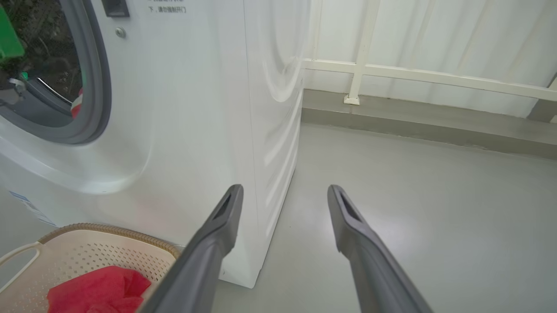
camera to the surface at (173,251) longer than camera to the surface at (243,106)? yes
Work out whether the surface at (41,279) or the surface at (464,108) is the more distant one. the surface at (464,108)
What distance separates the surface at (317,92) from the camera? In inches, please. Estimated at 39.8 inches.
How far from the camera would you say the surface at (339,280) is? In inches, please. It's about 16.8 inches away.
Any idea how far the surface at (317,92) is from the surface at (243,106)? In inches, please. It comes to 34.9 inches.
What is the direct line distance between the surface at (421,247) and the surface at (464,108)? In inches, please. ~31.2 inches
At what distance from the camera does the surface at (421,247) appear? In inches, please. It's 19.1 inches away.
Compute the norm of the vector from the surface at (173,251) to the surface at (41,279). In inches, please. 9.7 inches or so.
